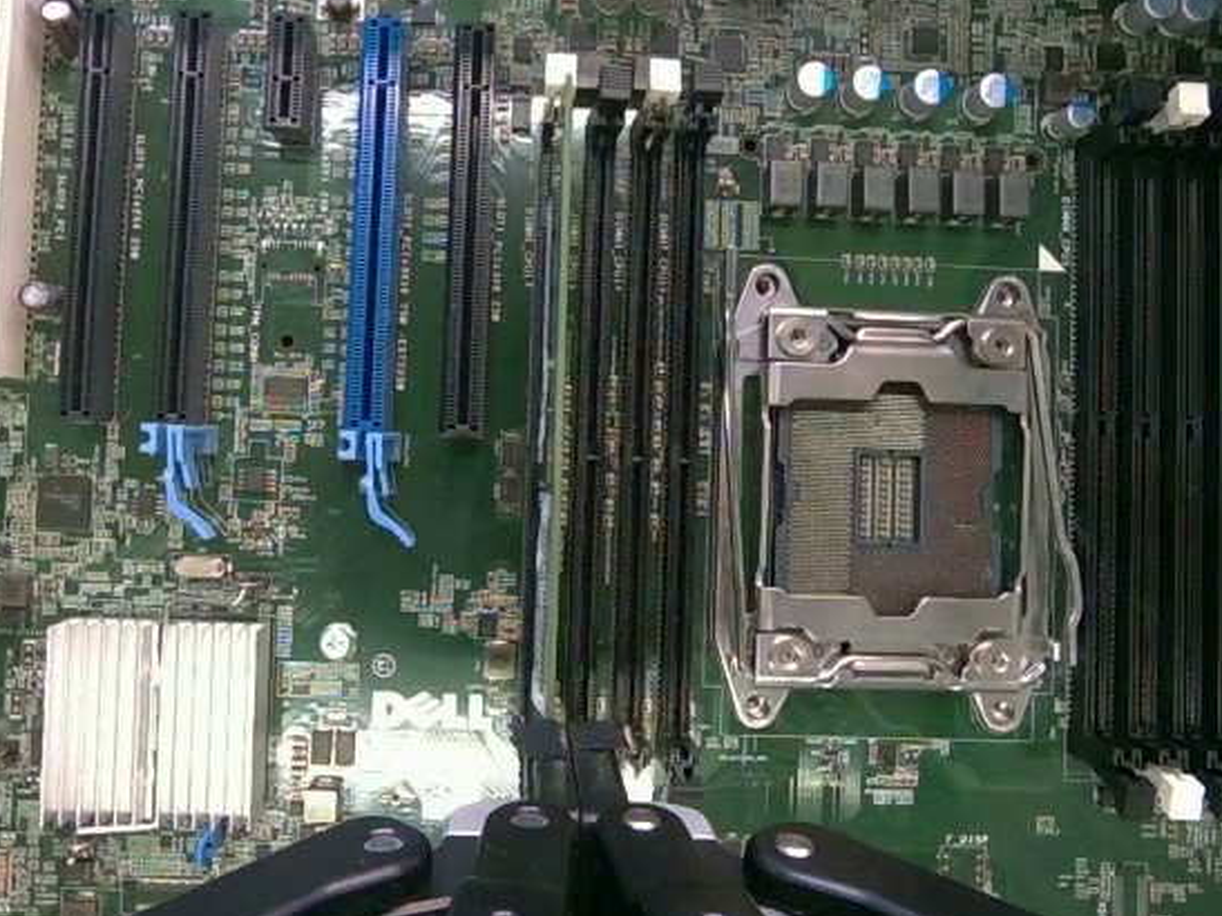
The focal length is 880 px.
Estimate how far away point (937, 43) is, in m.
0.20
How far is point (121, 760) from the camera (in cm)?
18.4
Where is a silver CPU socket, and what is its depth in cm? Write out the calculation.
Position in the image: (901, 492)
Opposite edges: (896, 689), (903, 314)
Size in pixels = sqrt((903 - 896)**2 + (689 - 314)**2) = 375 px
Physical size ~ 8.4 cm
Depth = focal length * physical size / size in pixels = 880 * 8.4 / 375 = 19.7 cm
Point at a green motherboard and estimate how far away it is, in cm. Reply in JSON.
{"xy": [304, 548], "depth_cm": 19.6}
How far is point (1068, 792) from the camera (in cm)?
19.9
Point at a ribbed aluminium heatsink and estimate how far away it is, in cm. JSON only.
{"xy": [157, 720], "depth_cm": 18.5}
